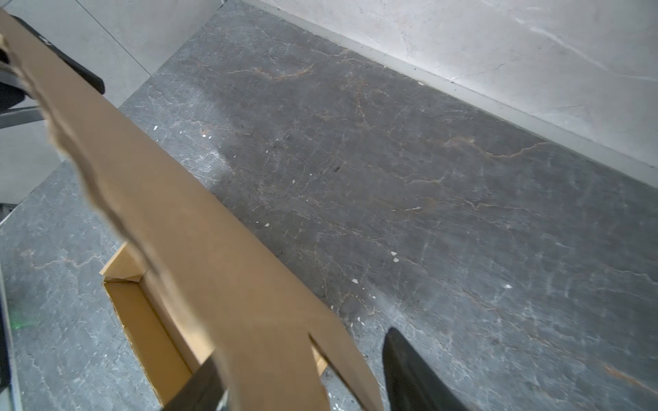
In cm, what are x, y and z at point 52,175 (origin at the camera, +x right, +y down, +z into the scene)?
(-56.7, -6.2, 50.0)

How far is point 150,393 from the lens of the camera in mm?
287

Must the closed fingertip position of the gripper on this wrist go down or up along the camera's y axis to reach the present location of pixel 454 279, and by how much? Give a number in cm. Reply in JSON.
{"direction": "down", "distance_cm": 2.2}

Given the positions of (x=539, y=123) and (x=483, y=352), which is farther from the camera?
(x=539, y=123)

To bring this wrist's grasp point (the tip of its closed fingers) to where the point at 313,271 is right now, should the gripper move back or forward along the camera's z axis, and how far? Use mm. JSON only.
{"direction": "forward", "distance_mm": 190}

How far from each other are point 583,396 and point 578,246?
12.1 centimetres

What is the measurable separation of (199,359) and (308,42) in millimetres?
498

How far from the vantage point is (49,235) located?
436 millimetres

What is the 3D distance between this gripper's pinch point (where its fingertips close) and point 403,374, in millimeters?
37

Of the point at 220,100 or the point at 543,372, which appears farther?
the point at 220,100

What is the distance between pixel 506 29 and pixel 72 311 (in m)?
0.686

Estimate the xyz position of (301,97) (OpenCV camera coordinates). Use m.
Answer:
(-0.022, -0.168, 0.384)

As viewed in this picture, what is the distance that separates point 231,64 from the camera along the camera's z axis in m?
0.464

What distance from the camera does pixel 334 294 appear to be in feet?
0.884

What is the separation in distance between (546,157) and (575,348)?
0.180 metres

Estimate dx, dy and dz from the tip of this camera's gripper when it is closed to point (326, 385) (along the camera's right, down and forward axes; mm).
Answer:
(13, 126, 148)

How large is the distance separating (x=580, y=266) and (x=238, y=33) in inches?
25.19

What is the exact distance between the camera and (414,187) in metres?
0.287

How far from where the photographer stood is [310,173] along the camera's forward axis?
1.090 feet

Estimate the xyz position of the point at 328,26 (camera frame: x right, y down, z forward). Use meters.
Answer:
(0.026, -0.313, 0.430)

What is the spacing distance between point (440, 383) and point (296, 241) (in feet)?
0.810

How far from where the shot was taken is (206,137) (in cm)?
41.4

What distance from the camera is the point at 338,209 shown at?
0.303m

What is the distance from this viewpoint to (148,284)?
33.5 centimetres

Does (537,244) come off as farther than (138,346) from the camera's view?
No

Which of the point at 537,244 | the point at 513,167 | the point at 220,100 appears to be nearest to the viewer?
the point at 537,244

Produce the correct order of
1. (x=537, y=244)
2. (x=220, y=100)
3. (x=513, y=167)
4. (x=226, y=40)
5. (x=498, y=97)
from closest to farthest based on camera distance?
(x=537, y=244), (x=513, y=167), (x=498, y=97), (x=220, y=100), (x=226, y=40)
